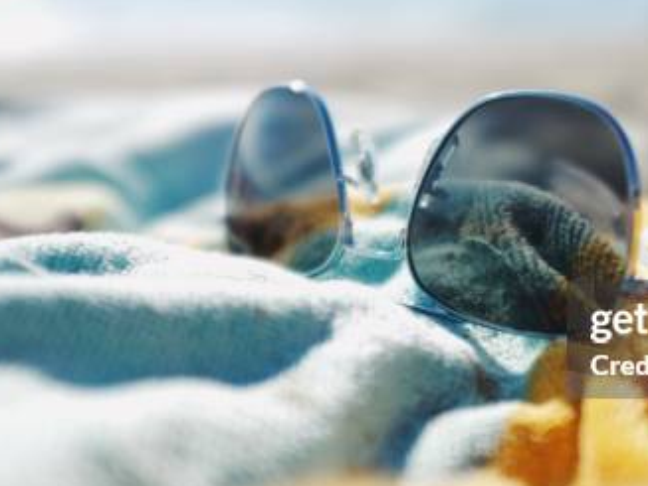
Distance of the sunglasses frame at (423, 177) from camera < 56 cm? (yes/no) Yes
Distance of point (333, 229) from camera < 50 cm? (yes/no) Yes
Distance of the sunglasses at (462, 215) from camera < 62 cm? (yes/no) Yes
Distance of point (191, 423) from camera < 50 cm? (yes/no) Yes
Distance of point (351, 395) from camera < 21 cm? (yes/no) No
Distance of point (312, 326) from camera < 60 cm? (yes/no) Yes
